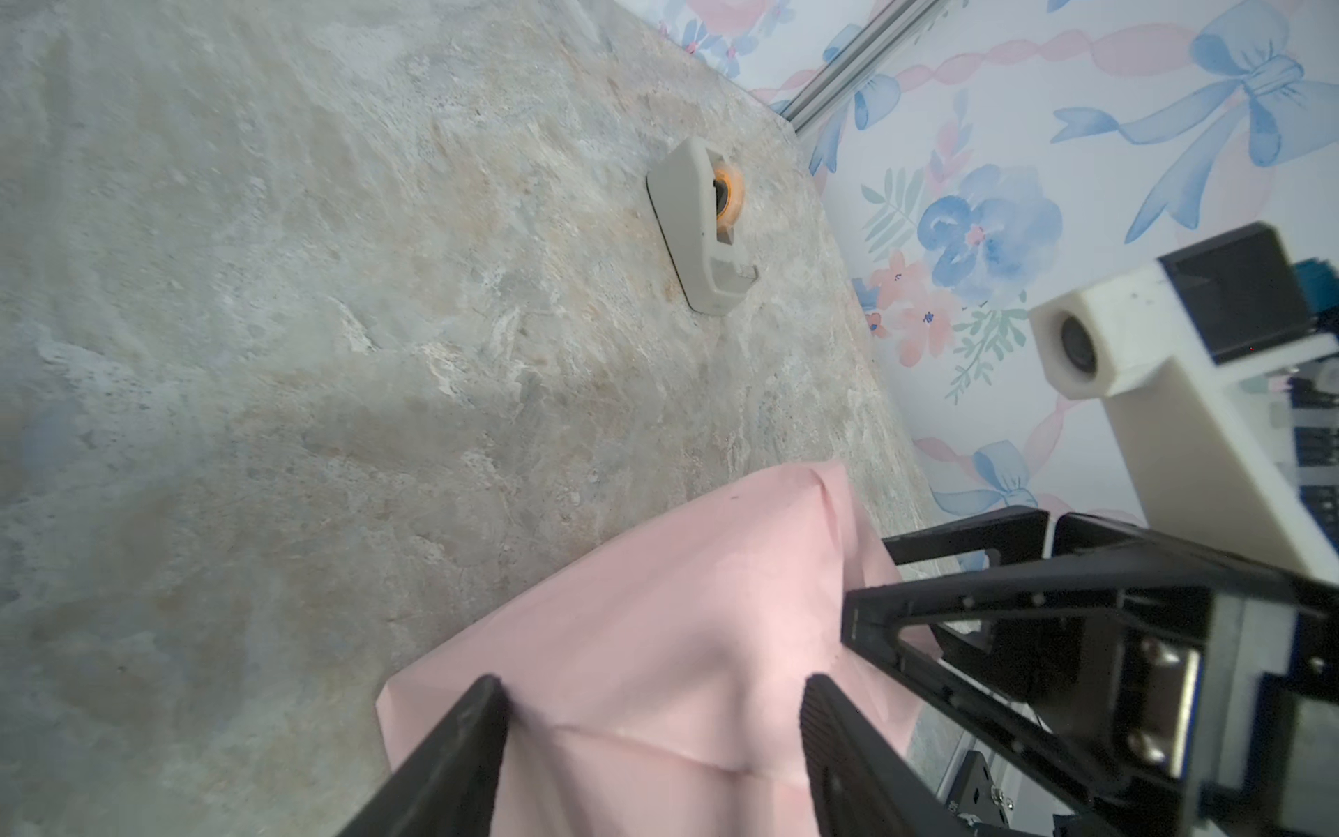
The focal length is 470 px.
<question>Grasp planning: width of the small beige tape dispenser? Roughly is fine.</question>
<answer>Roughly 6 centimeters.</answer>
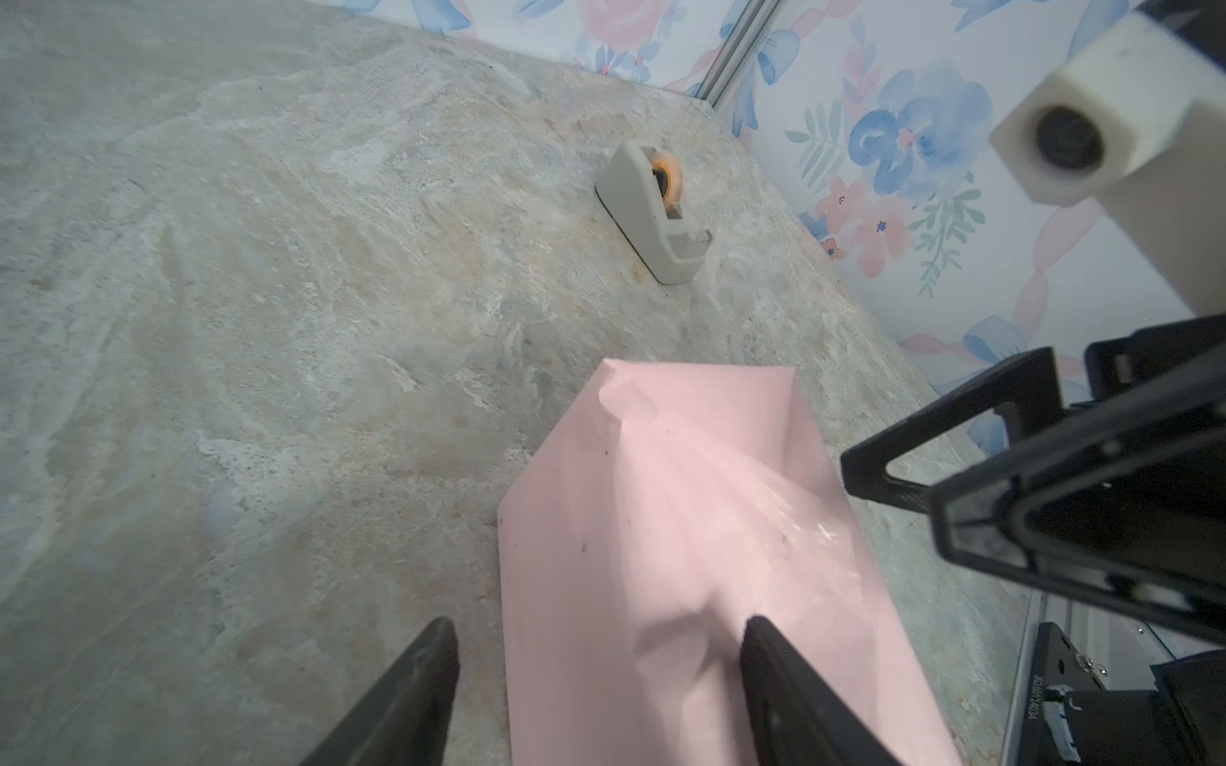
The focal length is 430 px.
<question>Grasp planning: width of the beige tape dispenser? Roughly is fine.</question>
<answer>Roughly 6 centimeters.</answer>
